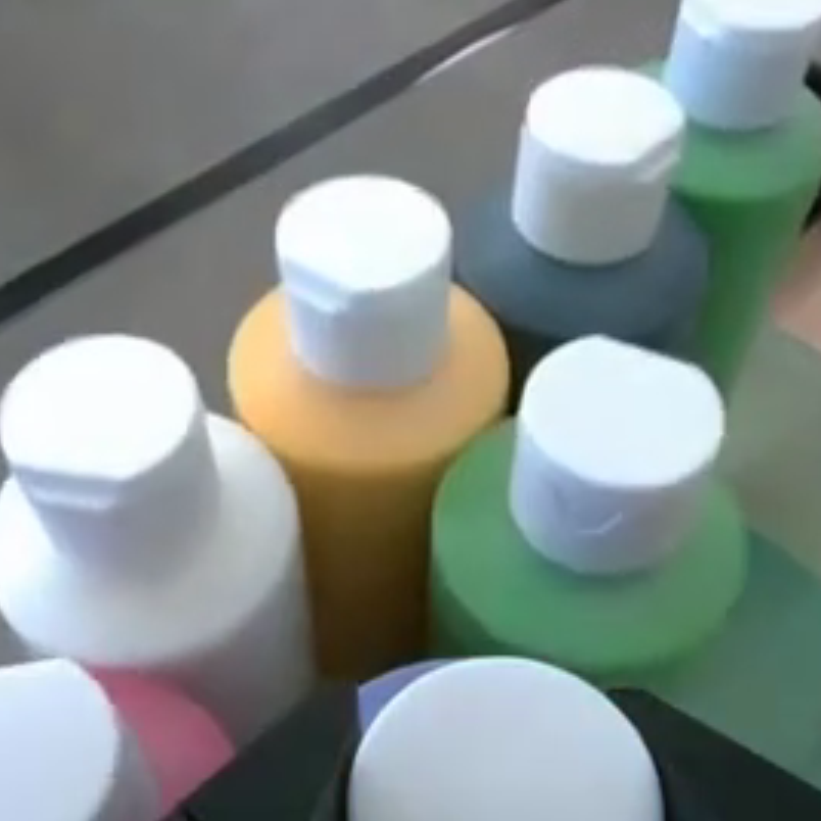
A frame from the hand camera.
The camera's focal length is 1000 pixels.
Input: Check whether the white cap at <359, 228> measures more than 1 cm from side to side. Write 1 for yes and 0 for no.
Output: 1
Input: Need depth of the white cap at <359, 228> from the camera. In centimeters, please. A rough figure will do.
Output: ~15 cm
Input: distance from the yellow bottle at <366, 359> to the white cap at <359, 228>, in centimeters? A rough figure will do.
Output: ~2 cm
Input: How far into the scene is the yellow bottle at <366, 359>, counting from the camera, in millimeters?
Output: ~160 mm
